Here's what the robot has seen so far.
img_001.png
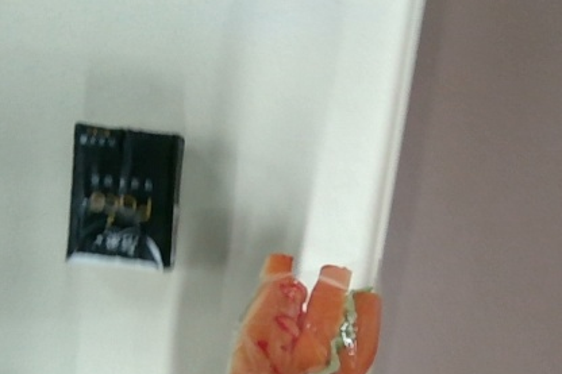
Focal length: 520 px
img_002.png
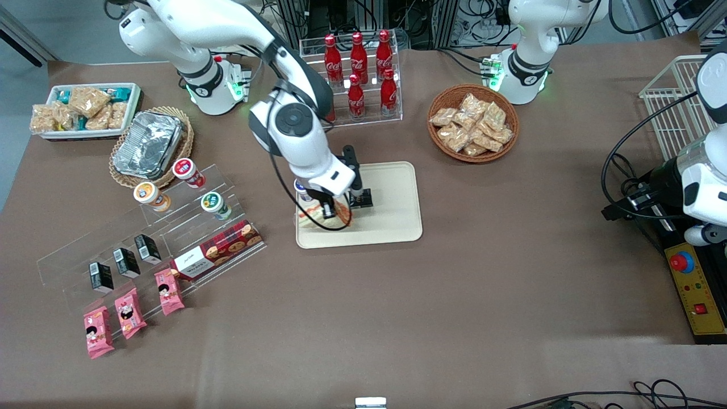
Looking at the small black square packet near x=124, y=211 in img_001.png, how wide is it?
0.054 metres
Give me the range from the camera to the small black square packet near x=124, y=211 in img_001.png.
The camera is 0.270 metres from the small black square packet near x=124, y=211 in img_001.png.
